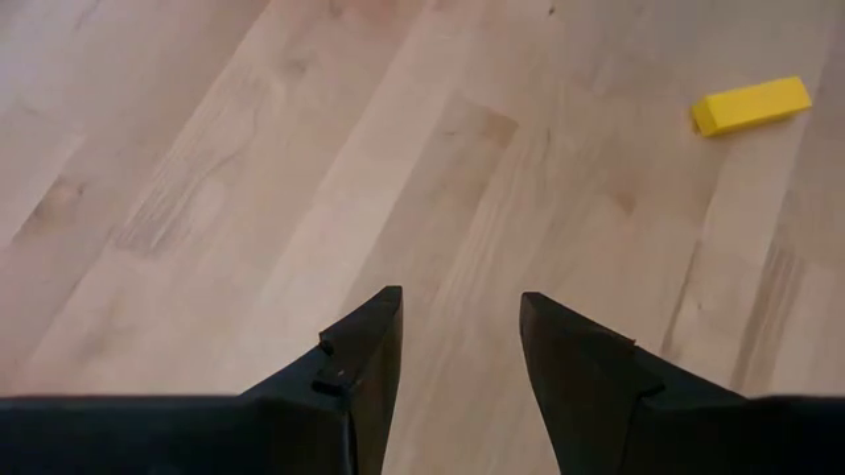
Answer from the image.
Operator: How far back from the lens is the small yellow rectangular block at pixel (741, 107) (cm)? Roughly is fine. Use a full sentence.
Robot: The z-distance from the camera to the small yellow rectangular block at pixel (741, 107) is 28 cm.
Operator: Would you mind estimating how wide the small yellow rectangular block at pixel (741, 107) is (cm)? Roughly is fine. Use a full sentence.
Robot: The small yellow rectangular block at pixel (741, 107) is approximately 3 cm in width.
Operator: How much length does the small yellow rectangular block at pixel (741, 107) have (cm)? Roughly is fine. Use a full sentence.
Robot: The length of the small yellow rectangular block at pixel (741, 107) is about 8 cm.
